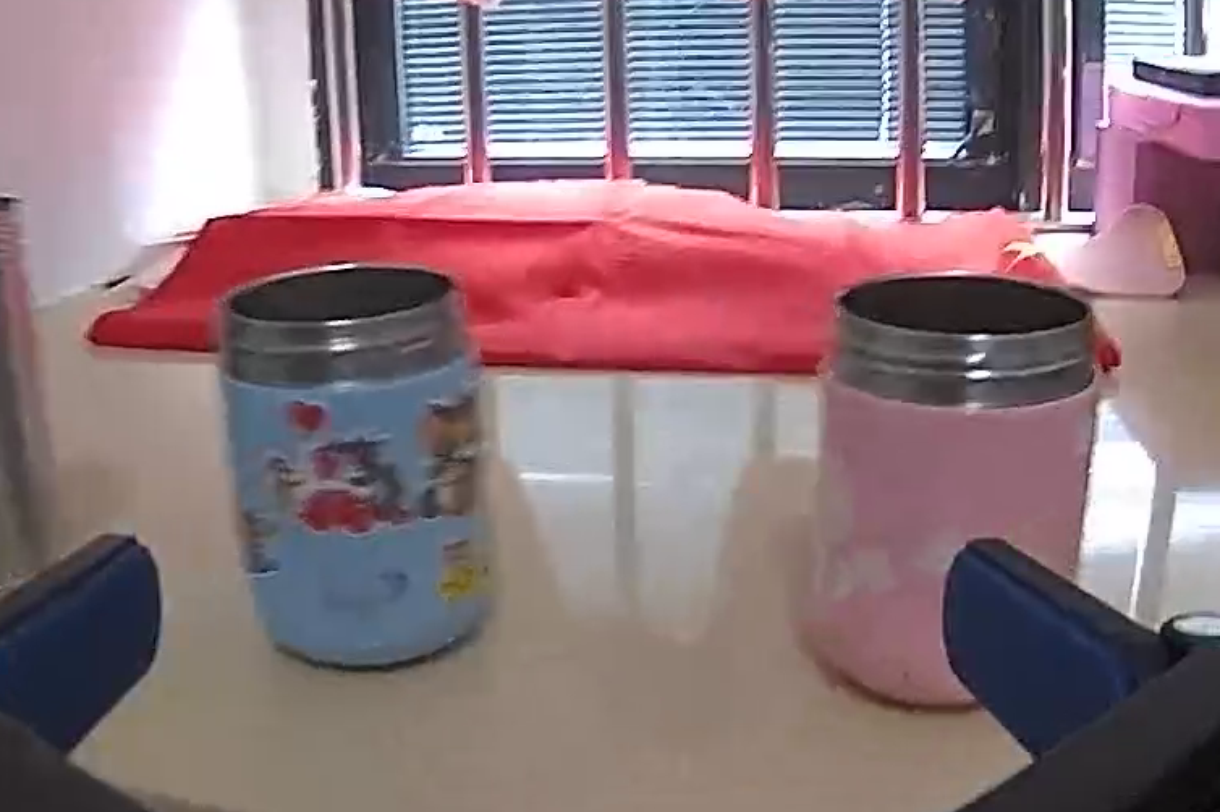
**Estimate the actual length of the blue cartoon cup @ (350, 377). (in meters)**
0.13 meters.

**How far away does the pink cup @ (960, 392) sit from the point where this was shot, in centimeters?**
31 centimeters, roughly.

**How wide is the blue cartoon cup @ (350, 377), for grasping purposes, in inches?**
Best guess: 3 inches.

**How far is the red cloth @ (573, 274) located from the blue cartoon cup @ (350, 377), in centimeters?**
About 49 centimeters apart.

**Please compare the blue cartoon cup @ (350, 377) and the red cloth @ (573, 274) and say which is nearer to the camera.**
The blue cartoon cup is closest.

